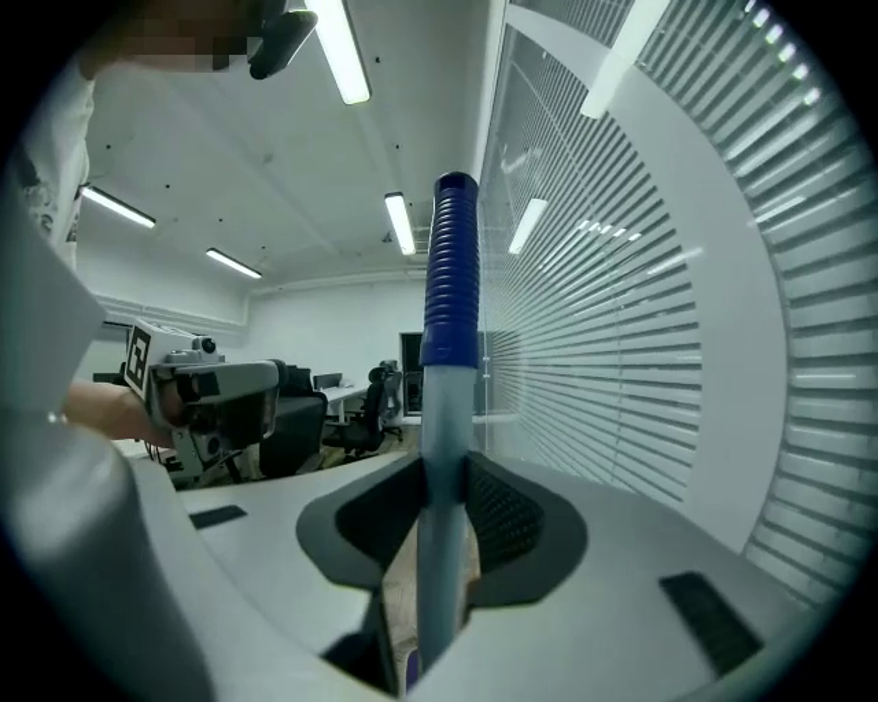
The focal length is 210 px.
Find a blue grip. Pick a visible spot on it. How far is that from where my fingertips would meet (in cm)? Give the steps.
Where the fingertips would meet: at (429, 449), depth ≈ 10.7 cm
Blue grip: at (449, 342), depth ≈ 10.0 cm
Ahead = object depth − fingertip depth = 10.0 − 10.7 = -0.7 cm
Right of the fingertips ≈ 1.1 cm
Down from the fingertips ≈ -5.8 cm
Total distance = √(ahead² + right² + down²) = √((-0.7)² + 1.1² + (-5.8)²) = 5.9 cm
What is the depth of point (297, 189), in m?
2.138
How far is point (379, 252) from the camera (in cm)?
402.4
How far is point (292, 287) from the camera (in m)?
3.844
